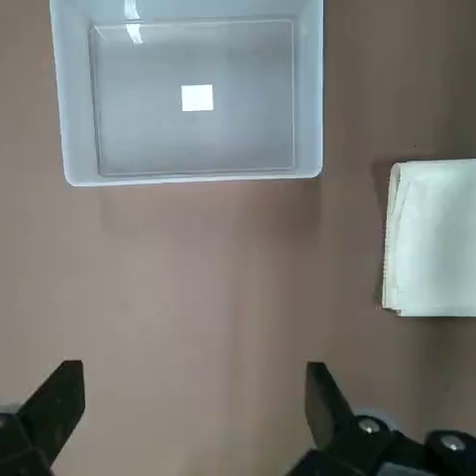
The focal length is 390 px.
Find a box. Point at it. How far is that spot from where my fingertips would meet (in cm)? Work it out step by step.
Where the fingertips would meet: at (197, 368), depth ≈ 15.6 cm
Box: at (195, 98), depth ≈ 56.4 cm
Ahead = object depth − fingertip depth = 56.4 − 15.6 = 40.8 cm
Right of the fingertips ≈ -2.4 cm
Down from the fingertips ≈ -26.4 cm
Distance = √(ahead² + right² + down²) = √(40.8² + (-2.4)² + (-26.4)²) = 48.7 cm
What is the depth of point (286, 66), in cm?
55.7
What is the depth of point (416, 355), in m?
0.618
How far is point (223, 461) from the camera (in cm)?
64.4
